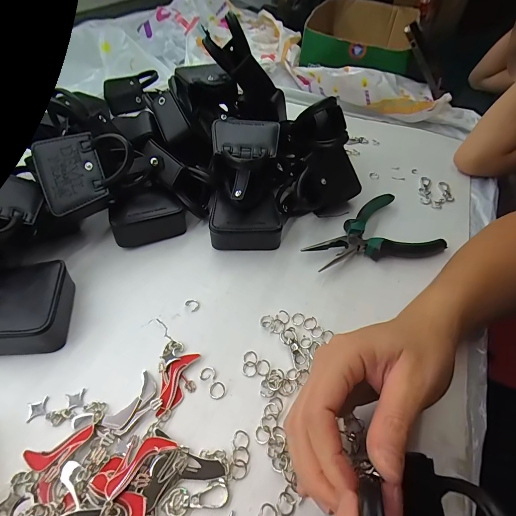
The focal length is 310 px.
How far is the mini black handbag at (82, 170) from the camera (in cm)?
30.3
